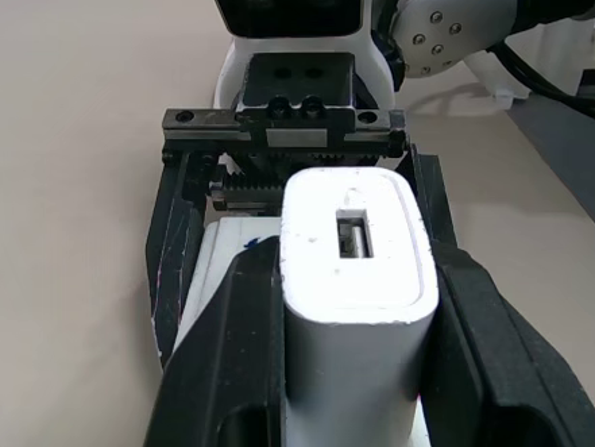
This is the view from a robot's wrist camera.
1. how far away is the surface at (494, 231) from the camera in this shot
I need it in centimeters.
Roughly 22.4 centimeters.
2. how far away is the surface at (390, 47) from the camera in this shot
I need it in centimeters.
Roughly 22.3 centimeters.
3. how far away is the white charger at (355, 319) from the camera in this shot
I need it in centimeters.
Roughly 7.2 centimeters.
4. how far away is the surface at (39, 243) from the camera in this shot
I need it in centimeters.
Roughly 21.4 centimeters.
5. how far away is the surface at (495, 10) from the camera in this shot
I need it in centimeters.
Roughly 23.9 centimeters.
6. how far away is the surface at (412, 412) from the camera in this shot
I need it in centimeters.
Roughly 8.7 centimeters.
